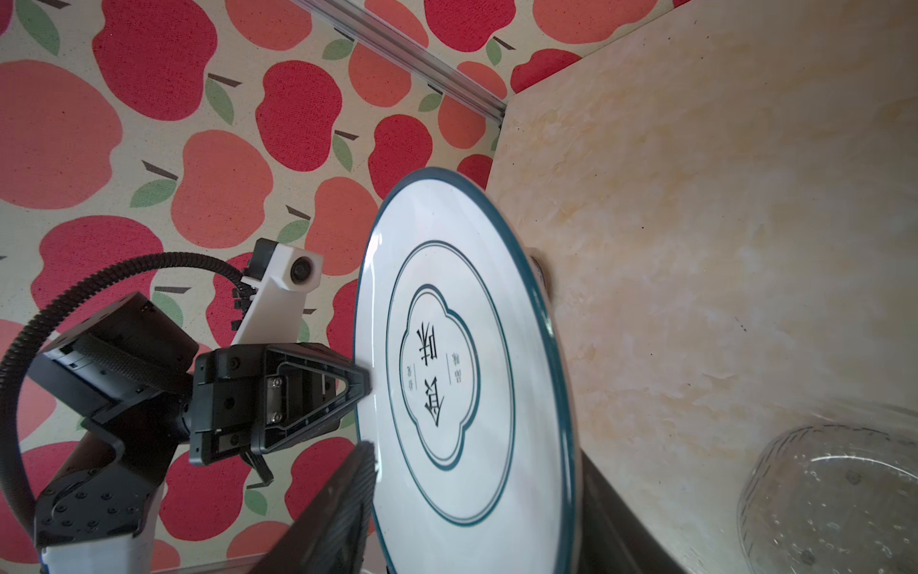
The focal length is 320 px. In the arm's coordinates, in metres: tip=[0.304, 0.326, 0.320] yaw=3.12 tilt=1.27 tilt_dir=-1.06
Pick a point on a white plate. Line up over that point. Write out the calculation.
White plate: pixel (464, 415)
Spot straight below the gripper: (499, 457)
Error right in the picture ≈ -0.020 m
Error up in the picture ≈ 0.014 m
Picture right, in the arm's axes = (cos(yaw), sin(yaw)) = (cos(3.12), sin(3.12)) = (-1.000, 0.022)
Picture up, in the arm's axes = (-sin(yaw), cos(yaw)) = (-0.022, -1.000)
Move = error right * picture right + error up * picture up = -0.020 * (-1.000, 0.022) + 0.014 * (-0.022, -1.000) = (0.020, -0.014) m
New position = tip + move = (0.304, 0.326) + (0.020, -0.014) = (0.324, 0.312) m
Length of the move = sqrt(0.020^2 + (-0.014)^2) = 0.024 m
Lined up before moving (within 0.02 m)? 0.024 >= 0.02, so no
